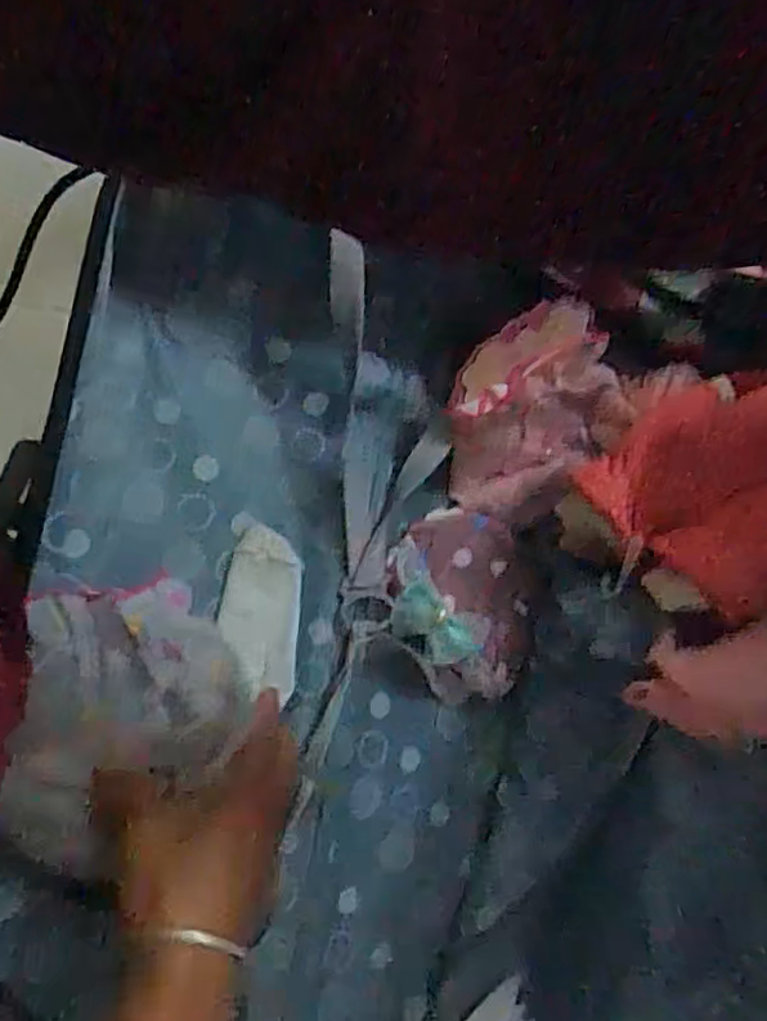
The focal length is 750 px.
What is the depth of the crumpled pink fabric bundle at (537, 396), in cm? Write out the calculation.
Edges: (537, 303), (536, 515)
Real size ≈ 15.4 cm
Size in the image = sqrt((537 - 536)^2 + (515 - 303)^2) = 212 px
Distance from the camera = focal length * real size / size in the image = 750 * 15.4 / 212 = 54.5 cm
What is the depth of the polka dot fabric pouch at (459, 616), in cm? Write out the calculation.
Edges: (459, 506), (459, 702)
Real size ≈ 14.1 cm
Size in the image = 702 - 506 = 196 px
Distance from the camera = focal length * real size / size in the image = 750 * 14.1 / 196 = 54.0 cm
